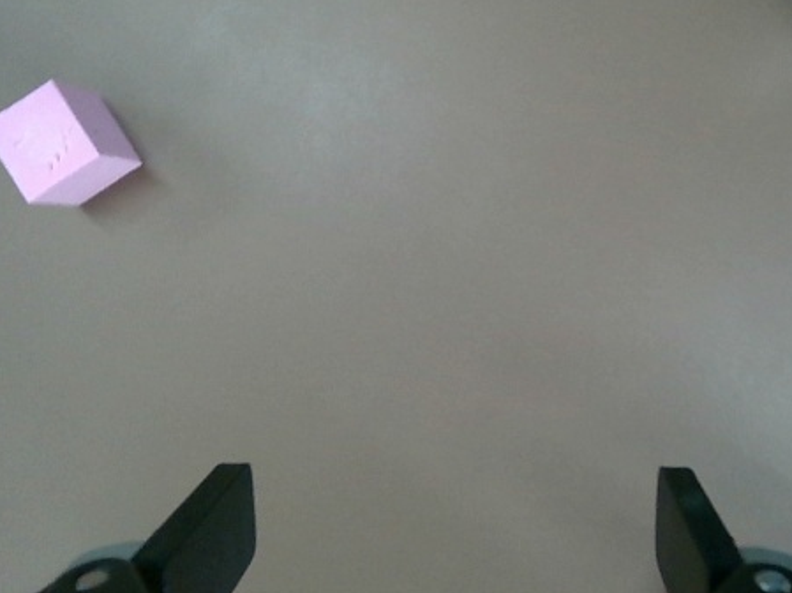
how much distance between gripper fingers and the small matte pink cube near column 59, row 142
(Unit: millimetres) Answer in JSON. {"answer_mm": 441}
